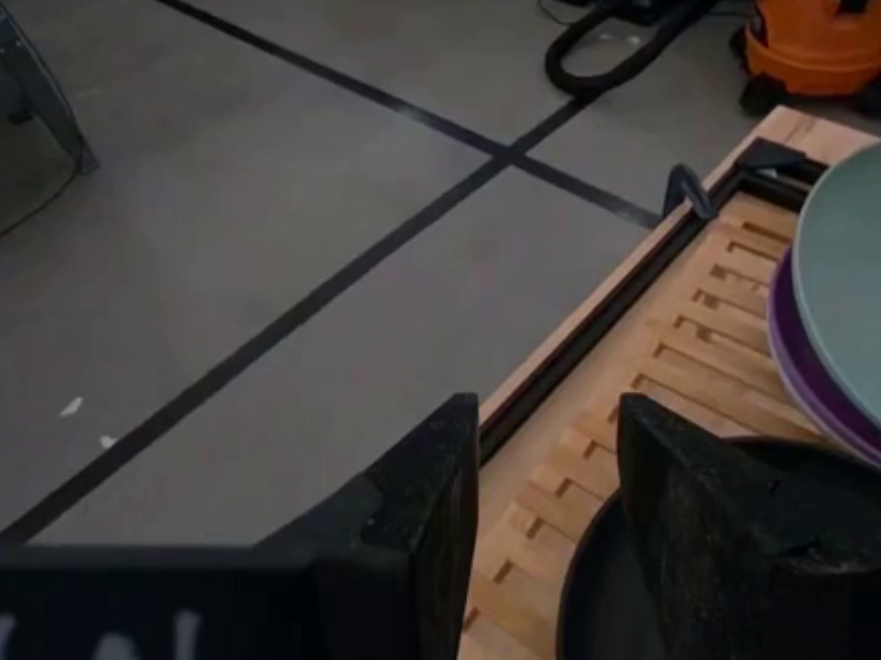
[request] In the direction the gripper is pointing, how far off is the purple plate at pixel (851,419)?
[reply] 18.7 centimetres
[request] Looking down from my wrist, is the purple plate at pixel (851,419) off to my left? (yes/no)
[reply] No
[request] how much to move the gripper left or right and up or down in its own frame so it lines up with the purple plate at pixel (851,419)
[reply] 16.3 centimetres to the right, 10.2 centimetres down
